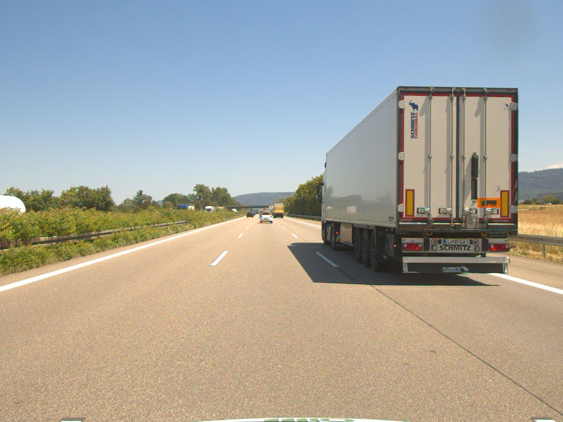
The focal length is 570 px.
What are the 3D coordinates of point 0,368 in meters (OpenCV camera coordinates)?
(-2.69, 1.44, 5.45)

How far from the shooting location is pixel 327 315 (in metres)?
8.49

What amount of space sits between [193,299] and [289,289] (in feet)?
7.11

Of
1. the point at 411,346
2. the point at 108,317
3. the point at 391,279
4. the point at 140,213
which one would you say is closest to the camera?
the point at 411,346

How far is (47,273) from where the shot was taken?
13633 mm

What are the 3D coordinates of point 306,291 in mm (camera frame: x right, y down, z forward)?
(485, 1480, 11049)

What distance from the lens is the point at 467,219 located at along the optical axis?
10948mm

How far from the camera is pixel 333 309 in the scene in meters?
8.93

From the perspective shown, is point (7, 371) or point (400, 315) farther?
point (400, 315)

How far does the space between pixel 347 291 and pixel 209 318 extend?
363 centimetres

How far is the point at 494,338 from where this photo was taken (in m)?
7.03

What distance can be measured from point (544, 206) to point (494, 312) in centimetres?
338

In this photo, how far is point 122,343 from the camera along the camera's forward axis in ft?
21.7

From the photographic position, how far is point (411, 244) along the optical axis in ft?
36.7

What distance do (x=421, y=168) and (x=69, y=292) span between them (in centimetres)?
710

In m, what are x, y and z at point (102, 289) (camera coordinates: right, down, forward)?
(-3.50, 1.46, 11.10)

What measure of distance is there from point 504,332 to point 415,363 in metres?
2.11

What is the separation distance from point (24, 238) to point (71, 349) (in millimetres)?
10300

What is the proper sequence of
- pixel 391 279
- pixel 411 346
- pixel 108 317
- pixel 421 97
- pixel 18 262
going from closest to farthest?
pixel 411 346 → pixel 108 317 → pixel 421 97 → pixel 391 279 → pixel 18 262

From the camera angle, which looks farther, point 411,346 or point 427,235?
point 427,235

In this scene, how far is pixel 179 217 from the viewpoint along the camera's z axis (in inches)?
1916

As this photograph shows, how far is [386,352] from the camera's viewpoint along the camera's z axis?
6232 millimetres

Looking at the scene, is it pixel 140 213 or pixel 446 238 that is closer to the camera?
pixel 446 238
